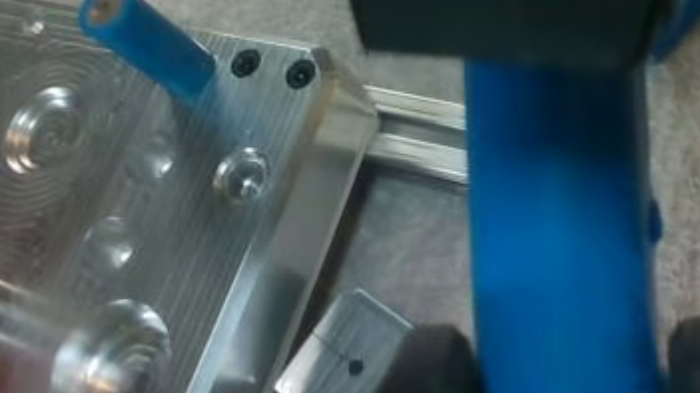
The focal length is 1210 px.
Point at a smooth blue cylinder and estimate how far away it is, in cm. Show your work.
Location: (565, 224)
Edge pixels: (474, 283), (651, 277)
Size in the image = √((651 - 474)² + (283 - 277)²) = 177 px
True size ≈ 1.5 cm
Distance = focal length · true size / size in the image = 1210 · 1.5 / 177 = 10.3 cm
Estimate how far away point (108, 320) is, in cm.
37.0
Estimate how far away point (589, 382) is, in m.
0.10
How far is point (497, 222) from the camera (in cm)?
10.0
